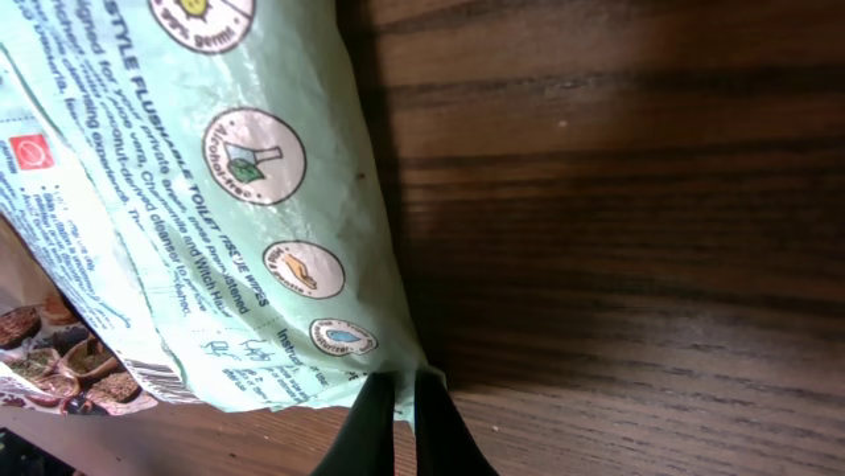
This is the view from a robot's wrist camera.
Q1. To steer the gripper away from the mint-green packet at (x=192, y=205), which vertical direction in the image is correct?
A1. Down.

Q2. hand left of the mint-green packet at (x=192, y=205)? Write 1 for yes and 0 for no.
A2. 0

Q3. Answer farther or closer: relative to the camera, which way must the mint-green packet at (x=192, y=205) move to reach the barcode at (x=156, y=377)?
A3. Farther.

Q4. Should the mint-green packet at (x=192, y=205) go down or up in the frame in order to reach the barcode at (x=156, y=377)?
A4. Down.

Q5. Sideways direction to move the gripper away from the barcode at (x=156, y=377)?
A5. Right.

